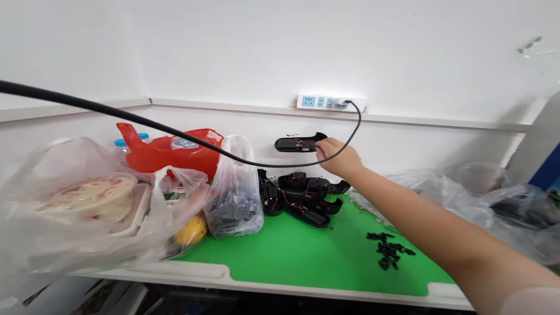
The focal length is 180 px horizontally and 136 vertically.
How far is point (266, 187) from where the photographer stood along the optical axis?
0.599m

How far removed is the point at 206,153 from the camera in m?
0.491

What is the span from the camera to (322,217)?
18.45 inches

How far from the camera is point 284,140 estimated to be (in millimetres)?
489

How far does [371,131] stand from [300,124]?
24.6 cm

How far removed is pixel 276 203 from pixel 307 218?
4.22 inches

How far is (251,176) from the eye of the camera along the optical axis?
1.425 feet

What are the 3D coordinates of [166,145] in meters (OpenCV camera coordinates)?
(-0.301, -0.044, 0.503)

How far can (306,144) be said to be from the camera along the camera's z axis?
0.479 metres

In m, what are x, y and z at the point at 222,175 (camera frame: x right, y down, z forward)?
(-0.127, 0.054, 0.425)

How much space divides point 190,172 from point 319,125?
1.239ft

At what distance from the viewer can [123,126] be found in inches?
13.58

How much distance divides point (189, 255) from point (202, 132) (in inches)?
16.19

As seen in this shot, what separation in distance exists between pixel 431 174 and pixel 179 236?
0.689 m

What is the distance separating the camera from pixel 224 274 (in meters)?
0.370

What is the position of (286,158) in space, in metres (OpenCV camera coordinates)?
(0.023, 0.004, 0.637)

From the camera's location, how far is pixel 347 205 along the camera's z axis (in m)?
0.566
